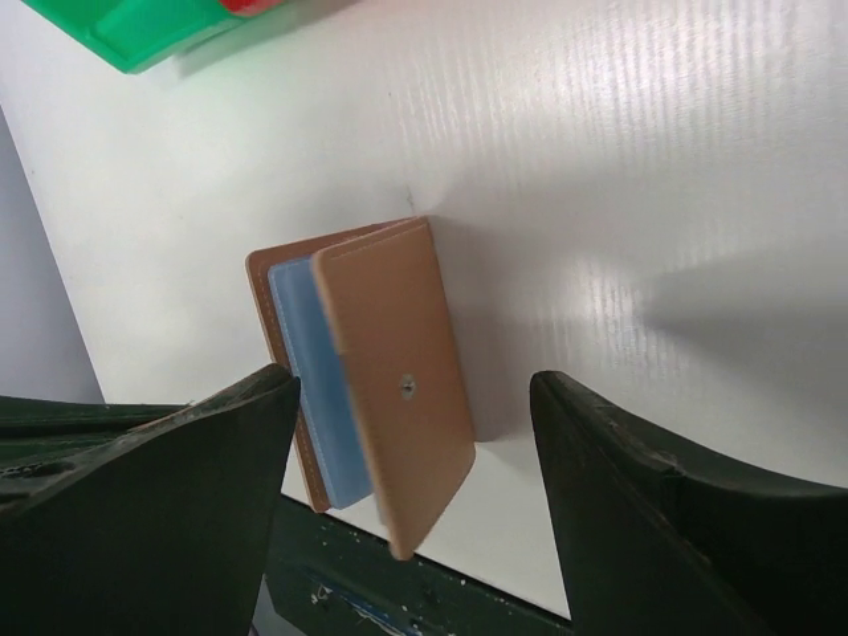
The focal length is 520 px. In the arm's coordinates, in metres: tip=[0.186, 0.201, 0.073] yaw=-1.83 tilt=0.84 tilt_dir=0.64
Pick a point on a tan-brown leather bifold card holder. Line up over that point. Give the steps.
Tan-brown leather bifold card holder: at (351, 304)
Spot straight below the gripper: (530, 316)
Gap right in the picture: about -0.025 m
Gap up in the picture: about 0.018 m
Picture right, in the arm's axes = (cos(yaw), sin(yaw)) = (cos(-1.83), sin(-1.83)) = (-0.256, -0.967)
Picture up, in the arm's axes = (-sin(yaw), cos(yaw)) = (0.967, -0.256)
Move = gap right * picture right + gap up * picture up = -0.025 * (-0.256, -0.967) + 0.018 * (0.967, -0.256) = (0.024, 0.020) m
New position = tip + move = (0.186, 0.201) + (0.024, 0.020) = (0.210, 0.221) m
Length of the move = sqrt(0.024^2 + 0.020^2) = 0.031 m
Lined up to begin with (within 0.02 m)? 0.031 >= 0.02, so no
